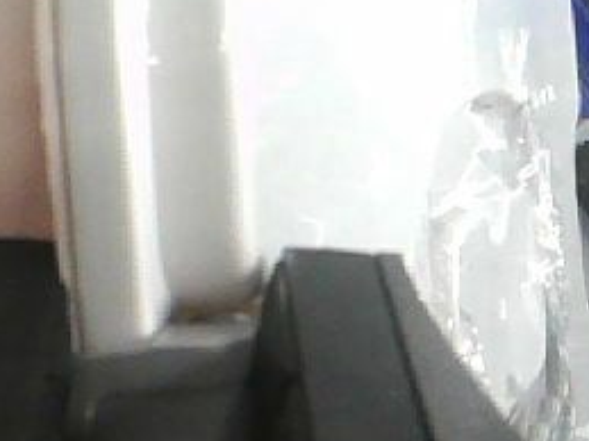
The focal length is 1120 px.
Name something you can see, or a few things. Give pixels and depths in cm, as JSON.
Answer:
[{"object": "white bin", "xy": [308, 44], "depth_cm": 12.2}]

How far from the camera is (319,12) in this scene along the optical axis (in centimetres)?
12.7

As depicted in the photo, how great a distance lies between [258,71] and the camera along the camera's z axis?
0.359 feet

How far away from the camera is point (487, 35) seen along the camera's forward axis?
0.632ft

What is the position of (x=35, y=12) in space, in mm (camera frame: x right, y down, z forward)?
(-25, -20, 105)

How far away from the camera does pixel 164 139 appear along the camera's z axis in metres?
0.103

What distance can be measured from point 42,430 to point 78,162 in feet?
0.087

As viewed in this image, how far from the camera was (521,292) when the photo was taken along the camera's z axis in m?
0.192

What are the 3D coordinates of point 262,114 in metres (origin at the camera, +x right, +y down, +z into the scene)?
(-0.003, -0.010, 0.110)

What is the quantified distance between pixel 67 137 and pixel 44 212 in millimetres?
11

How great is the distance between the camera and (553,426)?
20.2 cm

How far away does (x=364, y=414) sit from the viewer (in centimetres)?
8.7

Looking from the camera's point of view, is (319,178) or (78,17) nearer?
(78,17)

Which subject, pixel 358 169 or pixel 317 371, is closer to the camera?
pixel 317 371

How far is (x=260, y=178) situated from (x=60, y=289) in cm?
2.3

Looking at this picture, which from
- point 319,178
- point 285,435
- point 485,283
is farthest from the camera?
point 485,283

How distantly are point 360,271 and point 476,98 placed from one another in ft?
0.279

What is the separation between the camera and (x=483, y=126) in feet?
0.606
